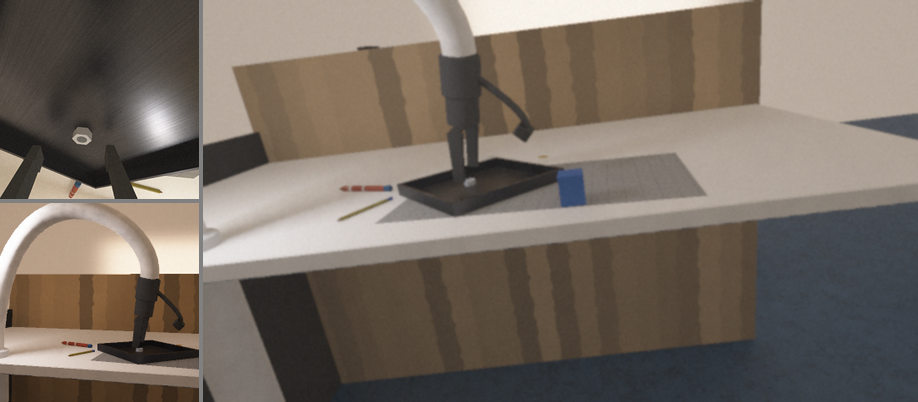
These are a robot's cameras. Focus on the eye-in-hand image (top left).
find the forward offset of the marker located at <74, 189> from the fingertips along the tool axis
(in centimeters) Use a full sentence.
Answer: Along the tool axis, the marker located at <74, 189> sits beyond the tool tip by 5.0cm.
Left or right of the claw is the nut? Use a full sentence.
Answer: For alignment with the nut, the direction of travel is right.
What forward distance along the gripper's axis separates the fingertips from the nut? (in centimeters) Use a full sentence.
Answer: For the fingertips to be even with the nut, the arm must advance 1.0cm.
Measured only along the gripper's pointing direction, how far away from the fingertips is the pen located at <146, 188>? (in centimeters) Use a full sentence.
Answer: Ignoring sideways offset, the pen located at <146, 188> is ahead of the fingertips along the tool axis by 3.2cm.
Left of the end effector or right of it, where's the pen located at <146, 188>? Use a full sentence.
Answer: Relative to the end effector, the pen located at <146, 188> falls on the right.
